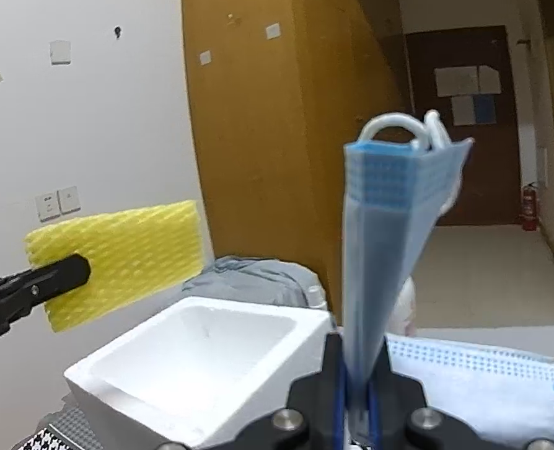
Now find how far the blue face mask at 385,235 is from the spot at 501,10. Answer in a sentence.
That's roughly 4.05 metres.

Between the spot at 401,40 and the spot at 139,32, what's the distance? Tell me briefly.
2.78 metres or so.

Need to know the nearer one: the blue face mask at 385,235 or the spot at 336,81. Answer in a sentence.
The blue face mask at 385,235 is the nearer one.

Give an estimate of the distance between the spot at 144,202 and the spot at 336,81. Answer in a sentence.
It's about 1.05 metres.

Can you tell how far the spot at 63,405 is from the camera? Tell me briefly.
Depth: 1.06 metres.

